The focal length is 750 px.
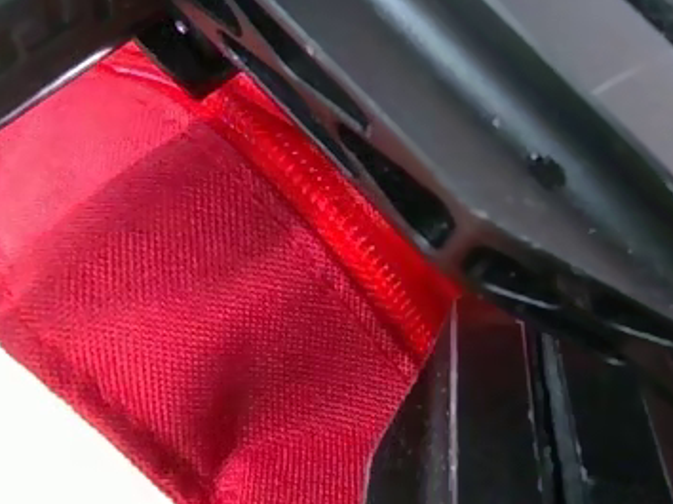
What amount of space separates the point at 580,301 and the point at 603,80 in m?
0.019

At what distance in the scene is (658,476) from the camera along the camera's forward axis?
0.058 meters

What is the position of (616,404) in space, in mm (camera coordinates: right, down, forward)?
(24, 13, 62)

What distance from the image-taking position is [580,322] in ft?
0.213

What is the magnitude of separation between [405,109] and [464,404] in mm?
26

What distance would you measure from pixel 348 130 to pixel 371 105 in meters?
0.011

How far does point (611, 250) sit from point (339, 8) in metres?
0.031

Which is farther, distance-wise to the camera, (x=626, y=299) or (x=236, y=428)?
(x=236, y=428)

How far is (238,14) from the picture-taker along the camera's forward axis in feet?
0.242

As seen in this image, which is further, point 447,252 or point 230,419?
point 230,419

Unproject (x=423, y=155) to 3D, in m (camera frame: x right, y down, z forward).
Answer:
(0.007, -0.008, 0.061)

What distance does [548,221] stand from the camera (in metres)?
0.060

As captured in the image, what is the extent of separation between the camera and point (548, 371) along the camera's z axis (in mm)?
67

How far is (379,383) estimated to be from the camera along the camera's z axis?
0.094 m

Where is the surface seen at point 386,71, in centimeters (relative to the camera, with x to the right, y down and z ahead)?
(0.4, -1.5, 6.3)

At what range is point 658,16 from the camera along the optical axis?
6.2 cm

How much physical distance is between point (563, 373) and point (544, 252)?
0.039 ft

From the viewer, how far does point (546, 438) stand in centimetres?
6.2

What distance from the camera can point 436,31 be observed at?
0.061 metres

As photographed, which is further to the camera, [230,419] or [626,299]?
[230,419]
